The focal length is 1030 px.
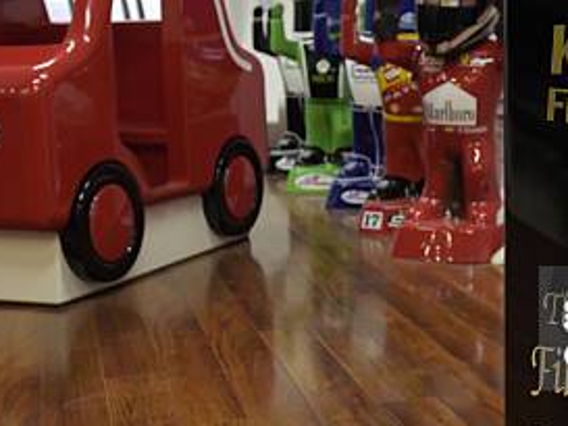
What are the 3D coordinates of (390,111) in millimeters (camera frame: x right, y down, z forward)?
(303, -292, 2947)

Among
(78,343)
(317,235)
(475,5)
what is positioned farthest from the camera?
(317,235)

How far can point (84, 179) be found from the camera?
2237mm

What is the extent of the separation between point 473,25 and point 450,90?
0.54 ft

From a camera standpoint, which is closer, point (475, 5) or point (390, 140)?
point (475, 5)

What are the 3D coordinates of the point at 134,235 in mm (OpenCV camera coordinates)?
(-332, 51, 2393)

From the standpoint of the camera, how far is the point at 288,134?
4.26 meters

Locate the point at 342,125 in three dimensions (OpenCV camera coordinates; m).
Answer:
(0.21, -0.32, 3.79)

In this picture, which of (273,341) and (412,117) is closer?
(273,341)

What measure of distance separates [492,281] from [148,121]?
40.9 inches

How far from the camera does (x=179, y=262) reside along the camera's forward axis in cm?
261

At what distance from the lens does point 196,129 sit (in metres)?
2.61

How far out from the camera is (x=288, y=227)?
3.03 m

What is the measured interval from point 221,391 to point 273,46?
245cm

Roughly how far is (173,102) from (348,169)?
3.24ft

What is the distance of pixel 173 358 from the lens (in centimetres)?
187

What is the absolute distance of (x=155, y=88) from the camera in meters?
2.78

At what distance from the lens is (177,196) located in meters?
2.59

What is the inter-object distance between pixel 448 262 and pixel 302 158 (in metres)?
1.39

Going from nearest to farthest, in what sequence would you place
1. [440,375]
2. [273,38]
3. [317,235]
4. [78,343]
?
[440,375], [78,343], [317,235], [273,38]

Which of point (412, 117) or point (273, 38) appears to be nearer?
point (412, 117)

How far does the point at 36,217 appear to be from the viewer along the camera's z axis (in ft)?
7.09

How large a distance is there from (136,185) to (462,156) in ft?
2.58
